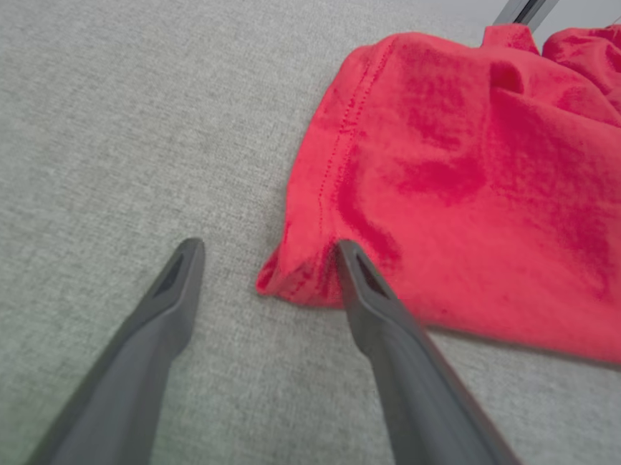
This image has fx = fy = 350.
<question>Range to the spot at pixel (324, 157) (centimeters)? Leave out the unit.</question>
<answer>13.3</answer>
<question>farther from camera: the spot at pixel (136, 375) or the spot at pixel (67, 43)?</question>
<answer>spot at pixel (67, 43)</answer>
<question>Next, the distance between the spot at pixel (521, 253) and the spot at pixel (43, 369). Use centimeters. Leave out the unit.</question>
<answer>15.5</answer>
